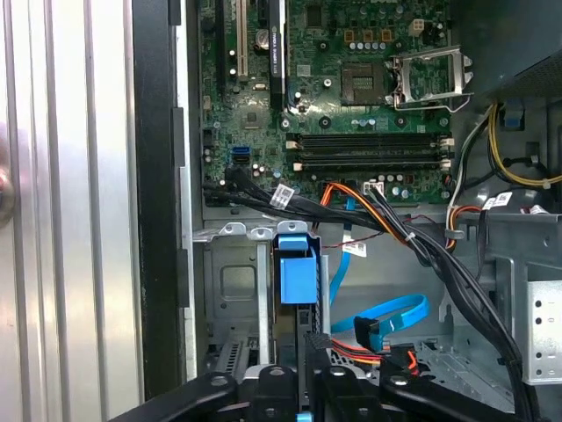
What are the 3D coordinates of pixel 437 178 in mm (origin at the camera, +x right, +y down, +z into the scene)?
(157, -36, 344)

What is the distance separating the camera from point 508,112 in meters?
0.352

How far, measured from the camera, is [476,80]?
1.015ft

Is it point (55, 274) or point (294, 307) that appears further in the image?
point (55, 274)

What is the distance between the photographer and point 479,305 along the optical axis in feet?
0.835

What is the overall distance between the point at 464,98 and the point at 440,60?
0.051 metres

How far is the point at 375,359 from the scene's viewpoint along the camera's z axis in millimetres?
252

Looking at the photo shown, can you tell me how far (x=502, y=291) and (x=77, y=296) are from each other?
1.404ft

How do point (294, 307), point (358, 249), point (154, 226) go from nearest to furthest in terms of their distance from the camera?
point (154, 226)
point (294, 307)
point (358, 249)

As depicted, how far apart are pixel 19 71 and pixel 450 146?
17.50 inches

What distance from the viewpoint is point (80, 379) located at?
1.170ft

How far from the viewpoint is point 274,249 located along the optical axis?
204mm

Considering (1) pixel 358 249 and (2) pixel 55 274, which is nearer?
(1) pixel 358 249

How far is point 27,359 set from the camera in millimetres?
355

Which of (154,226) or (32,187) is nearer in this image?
(154,226)

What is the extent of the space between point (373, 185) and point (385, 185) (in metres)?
0.028

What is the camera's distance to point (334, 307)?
1.183 feet

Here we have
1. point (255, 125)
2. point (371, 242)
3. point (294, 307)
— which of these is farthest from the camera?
point (371, 242)

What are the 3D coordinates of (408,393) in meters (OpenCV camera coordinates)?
(0.039, 0.053, 0.103)

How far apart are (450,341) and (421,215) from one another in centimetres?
13.6

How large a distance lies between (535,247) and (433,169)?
128 millimetres

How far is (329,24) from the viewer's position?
33.6 centimetres

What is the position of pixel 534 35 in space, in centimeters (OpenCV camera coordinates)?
(17.9, -12.6, 24.2)
